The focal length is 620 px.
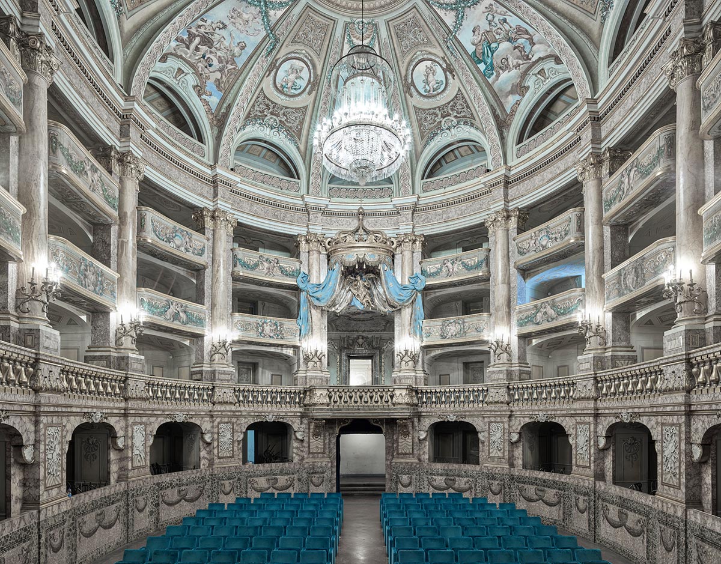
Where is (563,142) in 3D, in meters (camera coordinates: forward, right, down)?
(18.73, 6.16, -4.24)

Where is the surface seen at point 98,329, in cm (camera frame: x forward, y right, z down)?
(1608, -682, 124)

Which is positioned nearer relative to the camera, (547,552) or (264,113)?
(547,552)

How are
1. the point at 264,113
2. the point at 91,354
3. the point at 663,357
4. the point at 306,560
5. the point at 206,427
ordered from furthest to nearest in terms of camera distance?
1. the point at 264,113
2. the point at 206,427
3. the point at 91,354
4. the point at 663,357
5. the point at 306,560

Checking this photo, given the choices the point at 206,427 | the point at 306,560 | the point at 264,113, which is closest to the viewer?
the point at 306,560

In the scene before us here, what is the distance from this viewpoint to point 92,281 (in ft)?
49.0

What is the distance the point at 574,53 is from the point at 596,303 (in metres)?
7.30

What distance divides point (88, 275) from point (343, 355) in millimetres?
12944

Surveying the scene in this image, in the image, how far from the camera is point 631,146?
1669cm

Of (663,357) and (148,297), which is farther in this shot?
(148,297)

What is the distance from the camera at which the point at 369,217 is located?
2425 cm

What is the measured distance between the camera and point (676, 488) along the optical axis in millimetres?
11531

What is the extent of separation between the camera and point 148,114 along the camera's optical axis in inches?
717

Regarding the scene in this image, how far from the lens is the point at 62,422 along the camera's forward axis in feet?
40.4

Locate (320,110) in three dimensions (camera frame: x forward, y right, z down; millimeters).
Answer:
(23844, -1545, -6623)

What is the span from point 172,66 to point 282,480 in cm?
1418

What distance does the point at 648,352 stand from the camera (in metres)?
17.9

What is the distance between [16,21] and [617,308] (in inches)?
585

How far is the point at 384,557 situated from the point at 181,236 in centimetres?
1155

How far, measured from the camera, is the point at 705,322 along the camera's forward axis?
37.6 ft

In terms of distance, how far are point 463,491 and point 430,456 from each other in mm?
1843

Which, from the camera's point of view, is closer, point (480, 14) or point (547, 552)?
point (547, 552)

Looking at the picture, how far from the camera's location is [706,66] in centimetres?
1173
